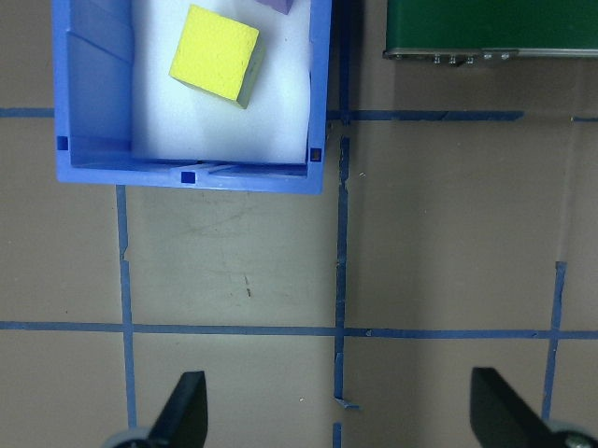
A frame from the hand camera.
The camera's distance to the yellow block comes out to 35.9 centimeters.
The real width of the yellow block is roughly 6.0 centimeters.
